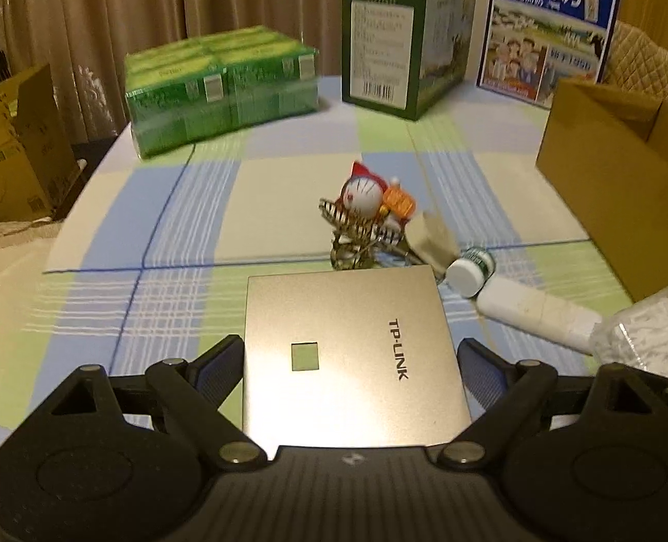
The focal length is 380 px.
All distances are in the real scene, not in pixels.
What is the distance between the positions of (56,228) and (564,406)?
1.03 metres

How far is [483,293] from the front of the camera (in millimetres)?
286

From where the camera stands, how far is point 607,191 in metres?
0.31

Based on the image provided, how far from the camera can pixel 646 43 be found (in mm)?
519

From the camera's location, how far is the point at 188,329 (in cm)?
28.1

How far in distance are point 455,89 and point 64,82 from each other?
61.57 inches

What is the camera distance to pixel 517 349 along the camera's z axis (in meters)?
0.27

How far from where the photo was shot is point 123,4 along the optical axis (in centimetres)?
102.9

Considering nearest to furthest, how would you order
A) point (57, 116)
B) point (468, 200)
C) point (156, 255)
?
1. point (156, 255)
2. point (468, 200)
3. point (57, 116)

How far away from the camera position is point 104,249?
340 millimetres

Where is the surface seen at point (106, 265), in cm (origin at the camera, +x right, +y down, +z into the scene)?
(-22.1, -0.2, 32.6)

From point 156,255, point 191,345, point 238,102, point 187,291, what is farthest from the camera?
point 238,102

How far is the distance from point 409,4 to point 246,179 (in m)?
0.30

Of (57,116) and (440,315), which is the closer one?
(440,315)

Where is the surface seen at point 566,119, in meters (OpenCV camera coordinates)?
(0.263, -0.169, 0.352)

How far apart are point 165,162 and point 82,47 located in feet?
4.23

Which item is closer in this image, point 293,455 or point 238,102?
point 293,455

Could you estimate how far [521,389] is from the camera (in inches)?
3.19

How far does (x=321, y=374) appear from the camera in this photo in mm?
143

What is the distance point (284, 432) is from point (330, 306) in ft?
0.18

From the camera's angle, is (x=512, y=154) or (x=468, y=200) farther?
(x=512, y=154)

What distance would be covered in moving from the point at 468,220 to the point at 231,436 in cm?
34.8

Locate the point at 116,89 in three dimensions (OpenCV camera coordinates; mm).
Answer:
(-923, -742, 1290)
